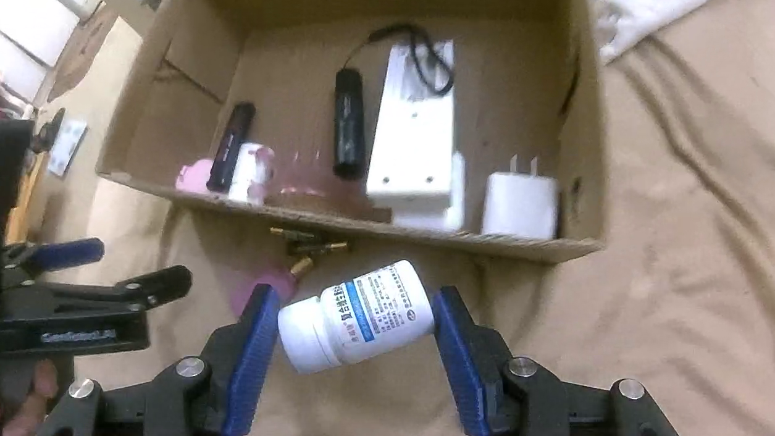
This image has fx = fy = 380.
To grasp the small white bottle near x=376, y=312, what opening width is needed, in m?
0.025m.
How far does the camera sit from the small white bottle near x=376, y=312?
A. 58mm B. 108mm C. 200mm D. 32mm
B
